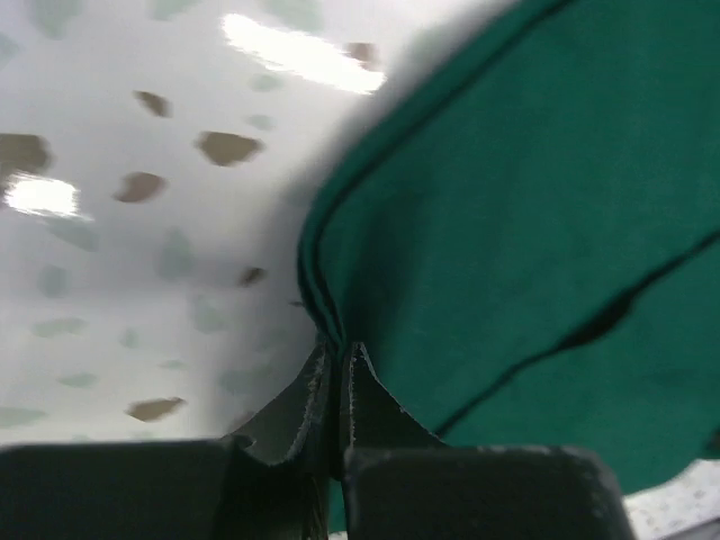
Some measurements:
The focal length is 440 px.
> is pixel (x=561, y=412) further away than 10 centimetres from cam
yes
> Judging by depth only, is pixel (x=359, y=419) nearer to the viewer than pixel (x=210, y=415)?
yes
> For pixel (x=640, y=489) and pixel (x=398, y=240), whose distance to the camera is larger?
pixel (x=640, y=489)
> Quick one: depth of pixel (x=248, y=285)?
16.1 centimetres
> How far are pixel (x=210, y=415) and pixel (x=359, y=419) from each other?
12.2 centimetres
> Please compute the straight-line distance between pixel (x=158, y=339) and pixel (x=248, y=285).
3.7 centimetres
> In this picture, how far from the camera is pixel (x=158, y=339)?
15.6 centimetres
